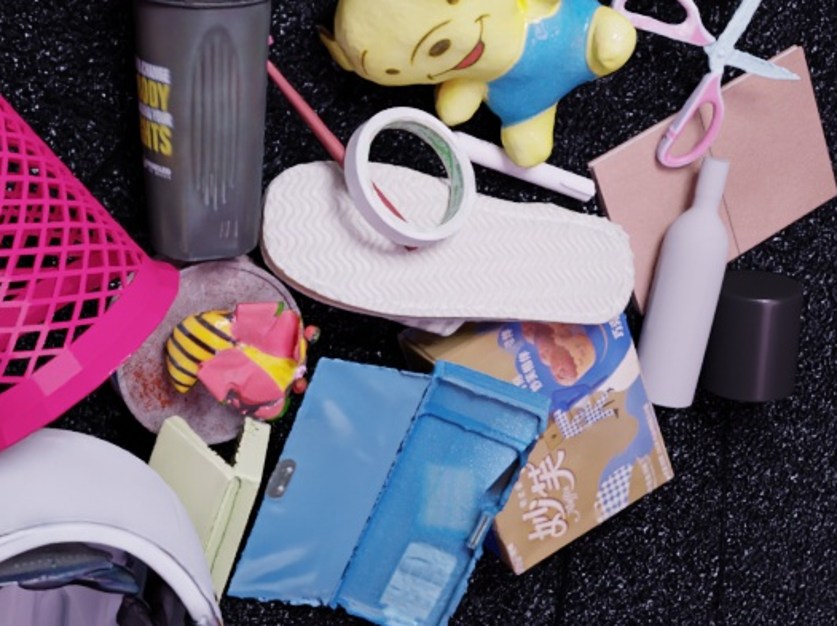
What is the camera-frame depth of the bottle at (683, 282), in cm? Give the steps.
Edge pixels: (715, 157), (658, 405)
Physical size parallel to the image plane ~ 20.1 cm
Apparent size = sqrt((715 - 658)**2 + (405 - 157)**2) = 254 px
Focal length ~ 1460 px
Distance = focal length * physical size / apparent size = 1460 * 20.1 / 254 = 115.5 cm
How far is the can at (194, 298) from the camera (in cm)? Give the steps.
Edge pixels: (235, 259), (157, 430)
Physical size parallel to the image plane ~ 12.8 cm
Apparent size = sqrt((235 - 157)**2 + (430 - 259)**2) = 188 px
Distance = focal length * physical size / apparent size = 1460 * 12.8 / 188 = 99.4 cm
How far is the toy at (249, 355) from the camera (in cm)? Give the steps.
Edge pixels: (164, 356), (307, 356)
Physical size parallel to the image plane ~ 9.3 cm
Apparent size = 307 - 164 = 143 px
Distance = focal length * physical size / apparent size = 1460 * 9.3 / 143 = 95.0 cm
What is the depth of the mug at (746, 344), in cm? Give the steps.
Edge pixels: (768, 272), (743, 402)
Physical size parallel to the image plane ~ 10.9 cm
Apparent size = sqrt((768 - 743)**2 + (402 - 272)**2) = 132 px
Distance = focal length * physical size / apparent size = 1460 * 10.9 / 132 = 120.6 cm
